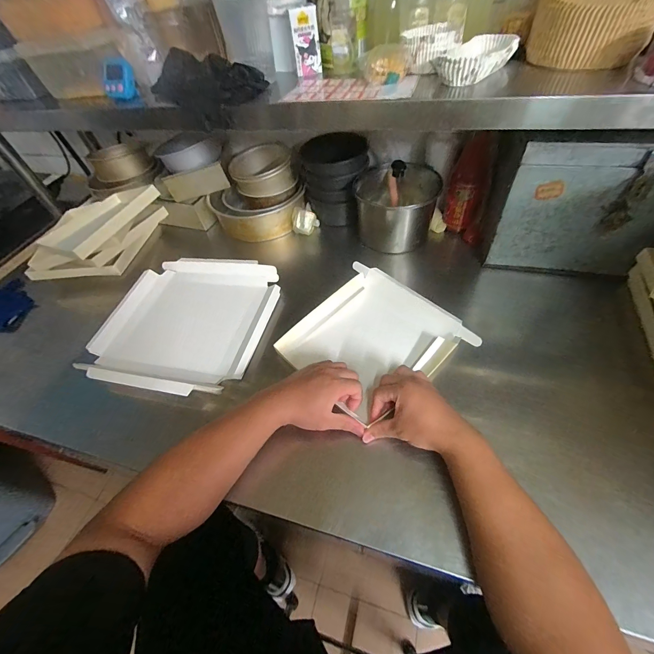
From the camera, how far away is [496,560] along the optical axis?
31.6 centimetres

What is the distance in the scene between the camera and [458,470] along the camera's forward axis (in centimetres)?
36.5

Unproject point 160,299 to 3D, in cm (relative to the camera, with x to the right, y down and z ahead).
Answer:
(-36.7, -6.2, 68.8)

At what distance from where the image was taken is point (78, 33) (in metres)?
0.545

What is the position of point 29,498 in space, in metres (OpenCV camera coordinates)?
(-1.031, 0.594, 1.094)

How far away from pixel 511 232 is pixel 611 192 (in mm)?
146

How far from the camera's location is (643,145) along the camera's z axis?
16.97 inches

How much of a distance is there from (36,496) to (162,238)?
1037mm

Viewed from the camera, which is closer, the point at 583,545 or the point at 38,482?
the point at 583,545

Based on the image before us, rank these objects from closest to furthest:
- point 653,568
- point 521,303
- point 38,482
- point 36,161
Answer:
1. point 653,568
2. point 521,303
3. point 36,161
4. point 38,482

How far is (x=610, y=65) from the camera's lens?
41.3 centimetres

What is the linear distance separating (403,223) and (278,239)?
1.080 feet

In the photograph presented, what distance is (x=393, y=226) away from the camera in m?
0.710

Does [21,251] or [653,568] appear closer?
[653,568]

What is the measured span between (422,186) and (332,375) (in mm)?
496

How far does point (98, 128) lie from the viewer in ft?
2.862

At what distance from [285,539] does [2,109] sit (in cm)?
136.2

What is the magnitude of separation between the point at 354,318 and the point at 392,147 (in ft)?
1.461

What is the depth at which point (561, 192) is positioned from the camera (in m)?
0.503

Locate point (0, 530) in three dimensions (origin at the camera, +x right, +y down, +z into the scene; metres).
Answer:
(-1.084, 0.677, 1.054)

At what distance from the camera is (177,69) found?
0.580 meters

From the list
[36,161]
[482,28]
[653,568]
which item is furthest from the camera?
[36,161]

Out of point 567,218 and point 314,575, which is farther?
point 314,575
